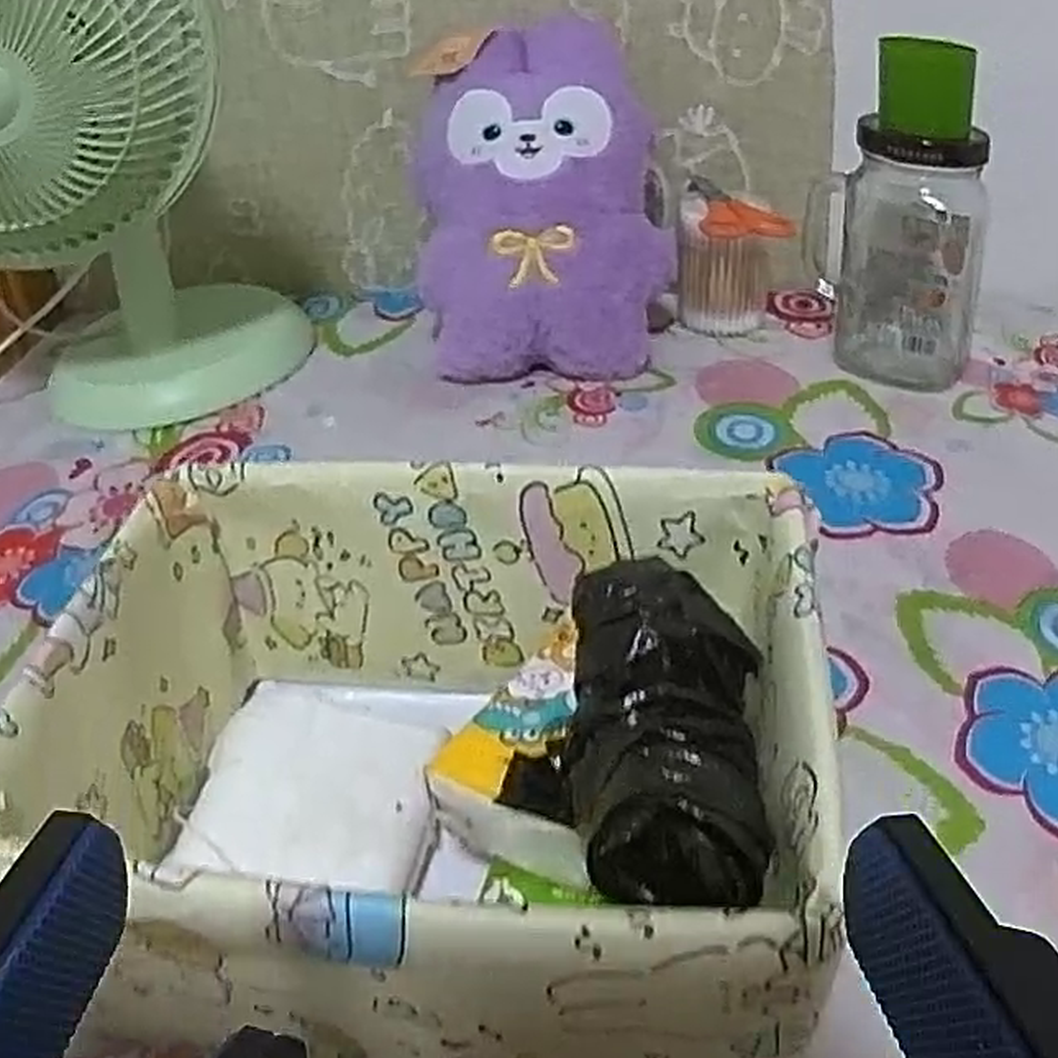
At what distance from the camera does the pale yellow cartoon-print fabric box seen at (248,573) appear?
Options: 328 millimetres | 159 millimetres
328 millimetres
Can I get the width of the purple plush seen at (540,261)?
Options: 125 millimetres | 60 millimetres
125 millimetres
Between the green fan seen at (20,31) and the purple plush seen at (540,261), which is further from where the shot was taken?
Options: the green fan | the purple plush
the purple plush
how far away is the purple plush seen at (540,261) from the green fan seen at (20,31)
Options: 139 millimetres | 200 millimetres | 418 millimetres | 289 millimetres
289 millimetres
